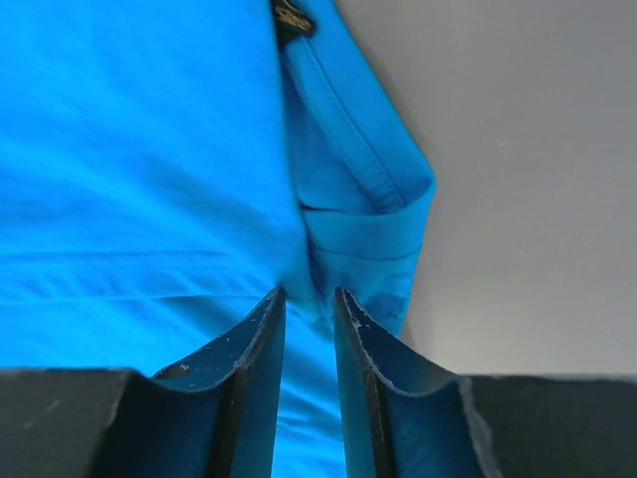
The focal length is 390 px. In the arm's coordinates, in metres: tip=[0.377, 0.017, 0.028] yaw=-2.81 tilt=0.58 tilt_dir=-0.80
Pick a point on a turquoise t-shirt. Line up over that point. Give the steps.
Turquoise t-shirt: at (191, 168)
Going straight down, the gripper lands at: (312, 288)
Offset right in the image ≈ -0.048 m
Offset up in the image ≈ 0.045 m
Image right, in the arm's axes = (cos(yaw), sin(yaw)) = (cos(-2.81), sin(-2.81)) = (-0.946, -0.326)
Image up, in the arm's axes = (-sin(yaw), cos(yaw)) = (0.326, -0.946)
Move = offset right × image right + offset up × image up = -0.048 × (-0.946, -0.326) + 0.045 × (0.326, -0.946) = (0.060, -0.027) m
Target = tip + move = (0.377, 0.017) + (0.060, -0.027) = (0.437, -0.010) m
Length of the move = √(0.060² + (-0.027)²) = 0.066 m
Already lined up (within 0.02 m)? 0.066 ≥ 0.02, so no
